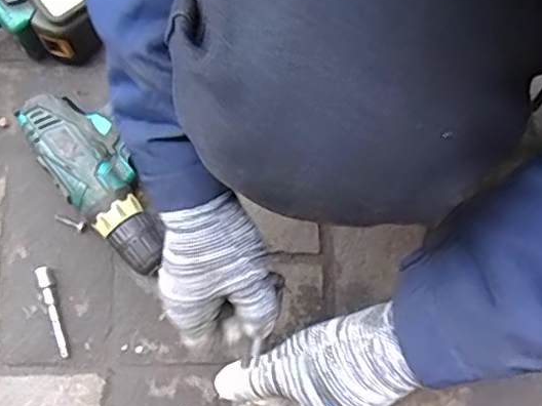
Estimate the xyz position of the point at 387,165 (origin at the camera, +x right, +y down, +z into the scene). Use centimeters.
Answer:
(4.2, -1.4, 23.0)

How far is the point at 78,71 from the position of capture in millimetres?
598

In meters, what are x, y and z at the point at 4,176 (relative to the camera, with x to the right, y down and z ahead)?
(-0.260, -0.026, 0.565)

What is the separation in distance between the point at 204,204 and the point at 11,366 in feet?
0.89

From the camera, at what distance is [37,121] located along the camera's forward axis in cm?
52.6

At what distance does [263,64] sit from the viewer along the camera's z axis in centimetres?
22.5

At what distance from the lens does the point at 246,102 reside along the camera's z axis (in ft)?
0.76

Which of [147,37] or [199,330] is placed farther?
[199,330]

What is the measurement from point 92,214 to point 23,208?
0.289 ft

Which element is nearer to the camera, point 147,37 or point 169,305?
point 147,37

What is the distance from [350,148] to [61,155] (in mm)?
365

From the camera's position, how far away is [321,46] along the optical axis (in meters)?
0.22

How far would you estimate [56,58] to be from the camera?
0.60 metres

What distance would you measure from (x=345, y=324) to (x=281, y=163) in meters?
0.15

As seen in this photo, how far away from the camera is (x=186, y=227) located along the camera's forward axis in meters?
0.39

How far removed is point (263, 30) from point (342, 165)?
58mm

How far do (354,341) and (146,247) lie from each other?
23.8cm

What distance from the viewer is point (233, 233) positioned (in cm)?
39.5

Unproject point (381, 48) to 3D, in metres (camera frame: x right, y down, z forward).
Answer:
(0.038, -0.055, 0.220)

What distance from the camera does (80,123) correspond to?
21.36 inches

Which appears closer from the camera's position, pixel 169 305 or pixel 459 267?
pixel 459 267
